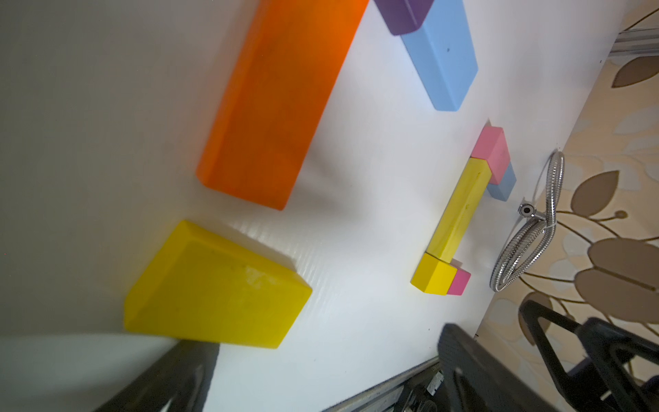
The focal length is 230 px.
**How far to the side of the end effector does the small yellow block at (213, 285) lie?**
left 3.8 cm

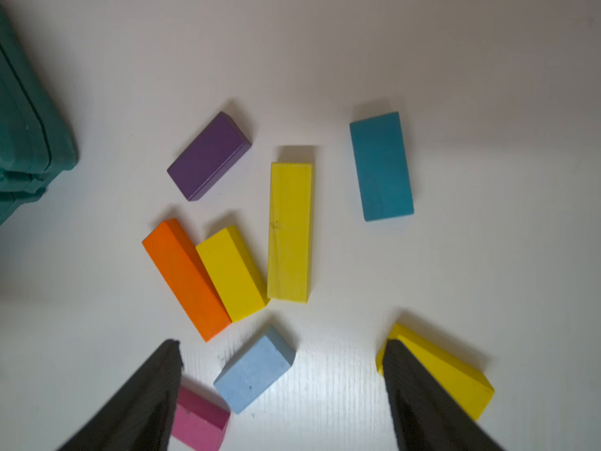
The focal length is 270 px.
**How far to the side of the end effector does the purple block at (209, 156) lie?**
left 5.1 cm

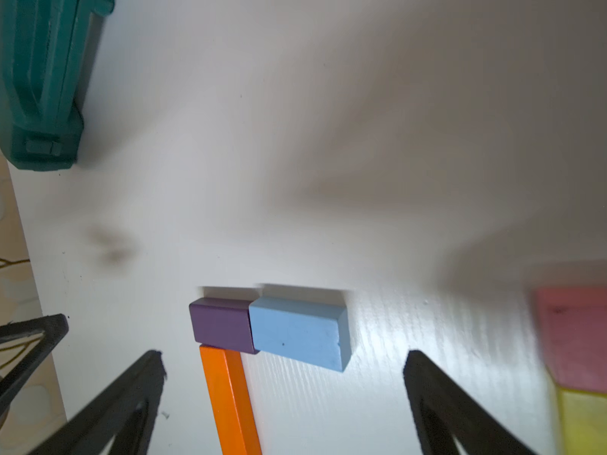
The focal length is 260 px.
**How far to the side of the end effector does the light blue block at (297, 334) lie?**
right 1.0 cm

